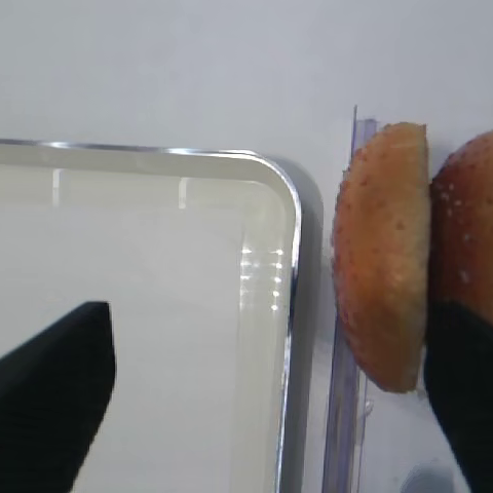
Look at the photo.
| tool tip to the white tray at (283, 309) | 5in. |
